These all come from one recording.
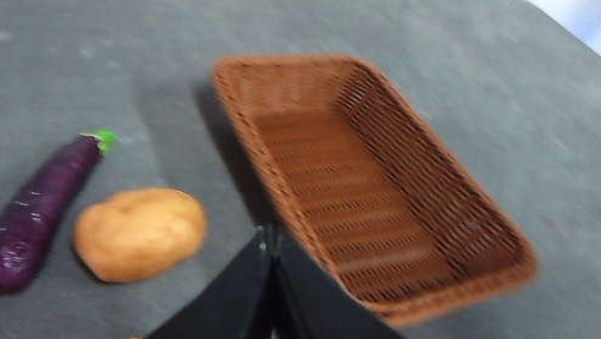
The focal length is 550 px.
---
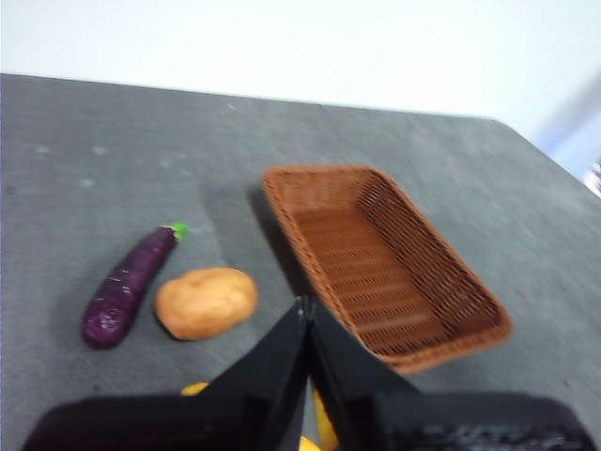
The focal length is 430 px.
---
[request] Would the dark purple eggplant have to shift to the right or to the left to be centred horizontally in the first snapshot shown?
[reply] Right.
